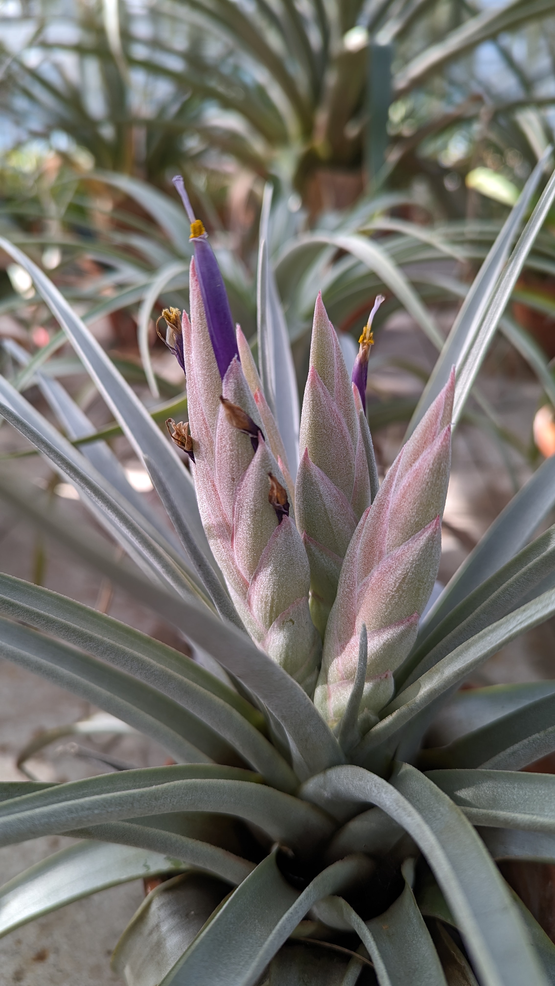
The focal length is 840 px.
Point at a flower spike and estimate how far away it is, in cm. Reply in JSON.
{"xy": [328, 466], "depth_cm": 24.7}
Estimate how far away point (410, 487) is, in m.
0.219
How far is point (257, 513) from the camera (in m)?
0.225
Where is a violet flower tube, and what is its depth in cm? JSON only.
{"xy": [210, 289], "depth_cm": 23.1}
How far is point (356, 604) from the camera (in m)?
0.235
